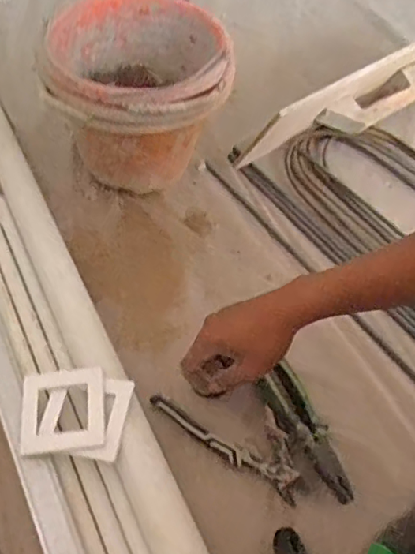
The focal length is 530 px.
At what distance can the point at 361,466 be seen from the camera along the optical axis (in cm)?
56.3

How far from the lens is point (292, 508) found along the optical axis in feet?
1.752

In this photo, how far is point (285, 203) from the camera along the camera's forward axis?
81.2 cm

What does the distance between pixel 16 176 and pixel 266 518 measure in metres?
0.567

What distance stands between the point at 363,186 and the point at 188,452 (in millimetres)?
503

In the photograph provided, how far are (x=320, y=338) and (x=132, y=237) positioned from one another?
0.291m

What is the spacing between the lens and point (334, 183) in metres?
0.830

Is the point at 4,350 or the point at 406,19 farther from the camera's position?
the point at 406,19

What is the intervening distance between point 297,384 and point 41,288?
0.336 m

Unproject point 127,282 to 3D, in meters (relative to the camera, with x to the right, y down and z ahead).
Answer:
(-0.107, 0.008, 0.698)

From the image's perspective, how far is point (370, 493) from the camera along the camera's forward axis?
545 mm

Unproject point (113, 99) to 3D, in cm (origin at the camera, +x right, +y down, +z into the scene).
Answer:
(-11.0, -20.5, 61.6)

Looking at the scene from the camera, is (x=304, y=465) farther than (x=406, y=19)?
No

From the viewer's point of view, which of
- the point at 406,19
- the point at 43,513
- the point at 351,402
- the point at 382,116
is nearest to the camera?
the point at 43,513

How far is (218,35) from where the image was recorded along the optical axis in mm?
726

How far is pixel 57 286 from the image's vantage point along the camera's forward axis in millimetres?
656

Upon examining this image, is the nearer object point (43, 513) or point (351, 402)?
point (43, 513)

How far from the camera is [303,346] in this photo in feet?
2.103

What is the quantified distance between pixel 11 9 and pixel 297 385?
968mm

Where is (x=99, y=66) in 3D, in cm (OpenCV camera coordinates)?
(-16.0, -31.0, 78.6)

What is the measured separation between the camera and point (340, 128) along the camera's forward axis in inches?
34.44

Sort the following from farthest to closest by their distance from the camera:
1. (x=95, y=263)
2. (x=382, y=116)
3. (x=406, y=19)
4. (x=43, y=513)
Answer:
(x=406, y=19), (x=382, y=116), (x=95, y=263), (x=43, y=513)

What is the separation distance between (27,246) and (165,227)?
0.196m
